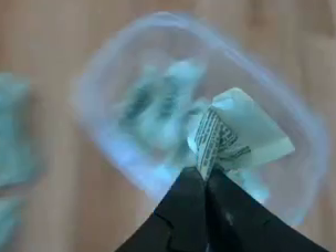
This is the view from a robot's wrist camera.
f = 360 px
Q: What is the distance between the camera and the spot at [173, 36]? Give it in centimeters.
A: Around 26.3 centimeters.
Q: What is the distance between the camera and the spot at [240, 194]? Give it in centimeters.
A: Around 8.9 centimeters.
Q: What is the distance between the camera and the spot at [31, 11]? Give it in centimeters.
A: Around 23.8 centimeters.
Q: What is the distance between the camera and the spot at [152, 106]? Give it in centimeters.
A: Around 23.6 centimeters.
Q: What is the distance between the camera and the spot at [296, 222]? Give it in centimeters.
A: Around 24.5 centimeters.
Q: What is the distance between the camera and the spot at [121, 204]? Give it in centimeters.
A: Around 21.7 centimeters.
